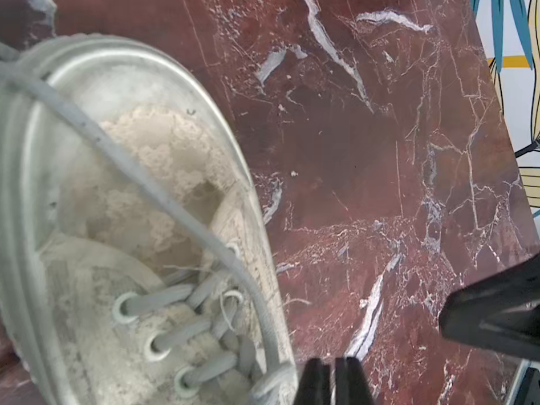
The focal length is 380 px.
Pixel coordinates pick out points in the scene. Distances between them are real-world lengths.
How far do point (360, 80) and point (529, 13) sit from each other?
34.7 centimetres

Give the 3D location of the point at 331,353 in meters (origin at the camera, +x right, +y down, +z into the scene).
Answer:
(0.041, 0.088, 0.251)

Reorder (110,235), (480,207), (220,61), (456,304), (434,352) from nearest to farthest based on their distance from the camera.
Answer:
(456,304)
(110,235)
(220,61)
(434,352)
(480,207)

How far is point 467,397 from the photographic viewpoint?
0.342 meters

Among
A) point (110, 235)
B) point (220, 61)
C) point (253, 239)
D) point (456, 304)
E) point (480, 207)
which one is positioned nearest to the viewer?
point (456, 304)

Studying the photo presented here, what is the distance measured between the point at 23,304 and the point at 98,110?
2.29 inches

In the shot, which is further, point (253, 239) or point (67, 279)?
point (253, 239)

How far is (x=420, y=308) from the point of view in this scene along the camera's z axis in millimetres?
313

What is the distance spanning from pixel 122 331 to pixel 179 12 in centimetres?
15.1

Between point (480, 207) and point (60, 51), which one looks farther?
point (480, 207)

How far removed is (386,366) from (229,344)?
0.589ft

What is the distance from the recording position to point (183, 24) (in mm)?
207

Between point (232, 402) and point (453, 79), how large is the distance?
380 mm

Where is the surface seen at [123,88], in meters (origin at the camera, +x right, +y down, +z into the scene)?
(-0.049, -0.037, 0.136)

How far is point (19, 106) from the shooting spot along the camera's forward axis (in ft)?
0.417

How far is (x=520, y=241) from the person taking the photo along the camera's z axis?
45.3 cm

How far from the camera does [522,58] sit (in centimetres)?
47.4

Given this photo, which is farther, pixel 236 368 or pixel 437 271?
pixel 437 271

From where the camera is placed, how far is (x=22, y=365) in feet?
0.535

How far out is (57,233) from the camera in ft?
0.422

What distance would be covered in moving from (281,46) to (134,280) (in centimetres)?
16.9

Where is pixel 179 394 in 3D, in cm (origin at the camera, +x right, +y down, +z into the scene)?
(-2.8, 5.8, 14.1)

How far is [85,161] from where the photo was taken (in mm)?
133
